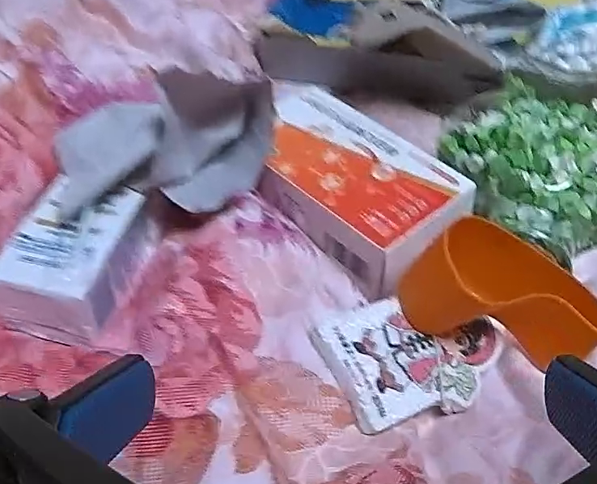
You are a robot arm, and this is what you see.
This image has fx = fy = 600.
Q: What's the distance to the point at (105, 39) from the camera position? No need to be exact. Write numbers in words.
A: four hundred fifty-five millimetres
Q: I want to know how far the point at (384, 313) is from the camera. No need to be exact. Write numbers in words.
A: two hundred sixty-seven millimetres
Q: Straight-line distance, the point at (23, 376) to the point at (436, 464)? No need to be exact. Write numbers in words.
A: one hundred sixty-seven millimetres
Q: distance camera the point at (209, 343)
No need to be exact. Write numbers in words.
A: two hundred forty-seven millimetres
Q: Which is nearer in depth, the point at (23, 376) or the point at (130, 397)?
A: the point at (130, 397)
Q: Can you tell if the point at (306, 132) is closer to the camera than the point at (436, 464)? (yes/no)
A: no
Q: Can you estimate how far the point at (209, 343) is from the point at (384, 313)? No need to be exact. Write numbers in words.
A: seventy-eight millimetres
